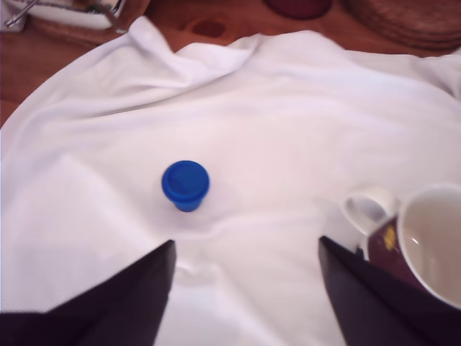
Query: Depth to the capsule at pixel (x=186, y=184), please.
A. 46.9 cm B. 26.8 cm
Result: B
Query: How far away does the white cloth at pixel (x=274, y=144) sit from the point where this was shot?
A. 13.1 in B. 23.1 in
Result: A
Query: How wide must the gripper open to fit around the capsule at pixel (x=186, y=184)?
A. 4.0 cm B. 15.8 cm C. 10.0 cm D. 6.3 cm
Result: A
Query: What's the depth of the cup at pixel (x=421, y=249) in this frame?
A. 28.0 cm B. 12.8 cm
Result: A
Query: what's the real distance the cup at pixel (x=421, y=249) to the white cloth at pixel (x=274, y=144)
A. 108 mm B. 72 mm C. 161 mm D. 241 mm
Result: C
